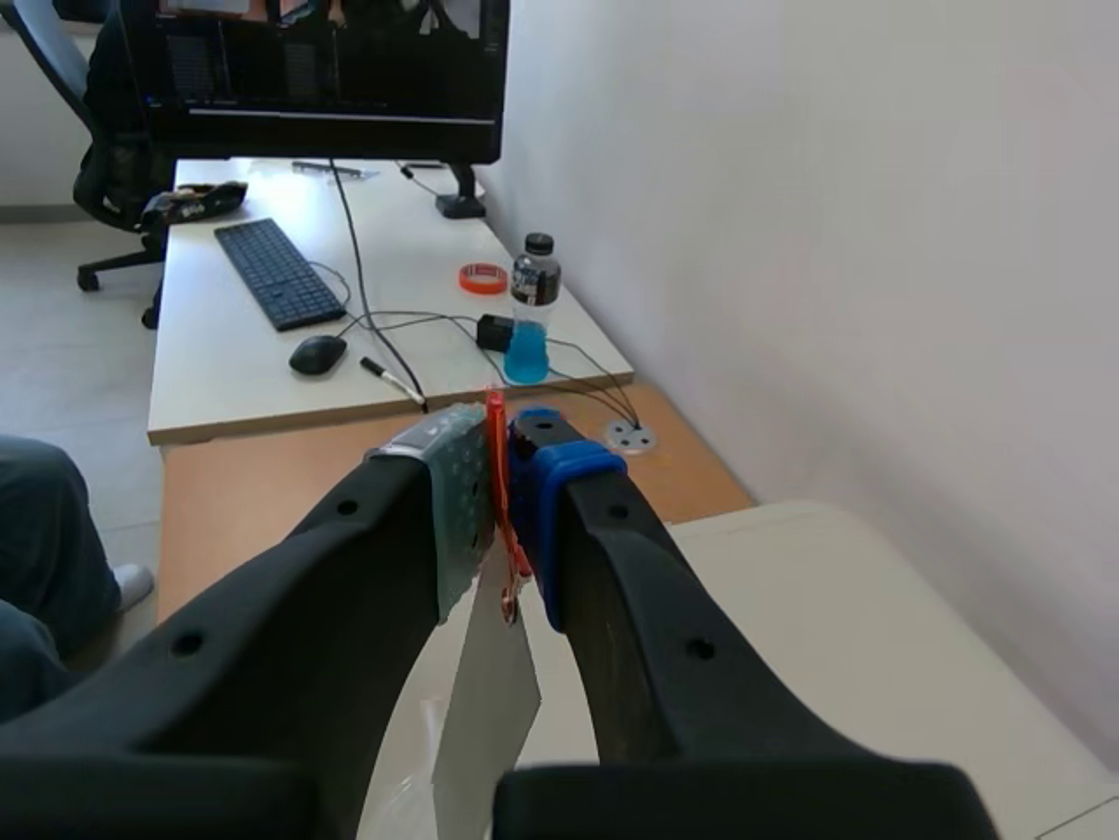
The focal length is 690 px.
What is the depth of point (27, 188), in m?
2.651
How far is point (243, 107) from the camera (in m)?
1.156
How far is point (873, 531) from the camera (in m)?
0.567
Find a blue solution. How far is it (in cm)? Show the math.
Pixel: (527, 357)
Edge pixels: (526, 321), (526, 384)
Size in pixels = 384 − 321 = 63 px
Physical size ≈ 9.6 cm
Depth = focal length × physical size / size in pixels = 690 × 9.6 / 63 = 105.1 cm
